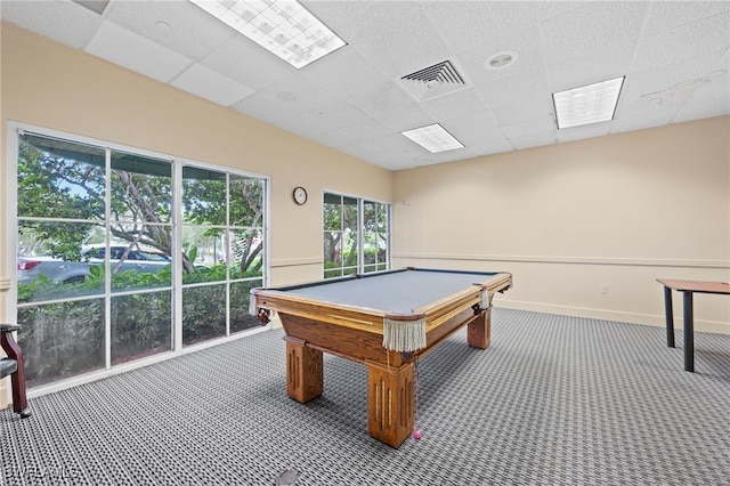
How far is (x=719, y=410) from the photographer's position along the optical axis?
209cm

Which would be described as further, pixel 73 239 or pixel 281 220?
pixel 281 220

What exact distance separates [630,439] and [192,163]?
4.32 metres

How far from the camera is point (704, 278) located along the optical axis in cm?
390

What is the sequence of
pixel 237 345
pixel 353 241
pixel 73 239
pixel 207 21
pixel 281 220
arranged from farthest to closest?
pixel 353 241 > pixel 281 220 > pixel 237 345 > pixel 73 239 > pixel 207 21

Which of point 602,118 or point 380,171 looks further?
point 380,171

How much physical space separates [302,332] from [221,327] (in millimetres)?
1976

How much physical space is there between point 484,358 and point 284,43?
11.2ft

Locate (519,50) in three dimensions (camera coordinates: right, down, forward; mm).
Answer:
(1255, -1560, 2439)

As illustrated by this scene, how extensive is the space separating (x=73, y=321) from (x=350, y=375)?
2449mm

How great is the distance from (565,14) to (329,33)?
1.65m

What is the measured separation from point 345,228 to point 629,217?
14.2 feet

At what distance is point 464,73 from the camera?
2.77 meters

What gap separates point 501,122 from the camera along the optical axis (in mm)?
3914

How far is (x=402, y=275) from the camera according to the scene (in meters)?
3.69

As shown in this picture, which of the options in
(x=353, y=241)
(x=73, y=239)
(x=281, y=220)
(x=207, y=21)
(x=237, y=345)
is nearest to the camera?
(x=207, y=21)

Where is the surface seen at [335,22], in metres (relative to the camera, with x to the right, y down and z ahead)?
(-0.21, -1.56, 2.12)

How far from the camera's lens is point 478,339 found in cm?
334

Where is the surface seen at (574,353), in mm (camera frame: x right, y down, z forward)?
(2212, 1163, 3176)

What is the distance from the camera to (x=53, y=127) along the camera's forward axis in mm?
2398

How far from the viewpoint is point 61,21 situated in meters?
2.14

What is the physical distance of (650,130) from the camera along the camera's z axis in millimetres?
4145

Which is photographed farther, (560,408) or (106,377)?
(106,377)
